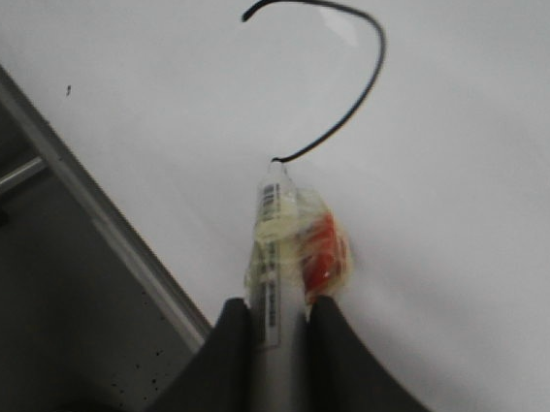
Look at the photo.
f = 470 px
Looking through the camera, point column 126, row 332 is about 1112 mm away.
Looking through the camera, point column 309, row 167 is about 190 mm away.
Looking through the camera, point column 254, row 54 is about 198 mm away.
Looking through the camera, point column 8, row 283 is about 1173 mm away.
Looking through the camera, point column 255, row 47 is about 197 mm away.
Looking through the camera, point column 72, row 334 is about 1116 mm away.
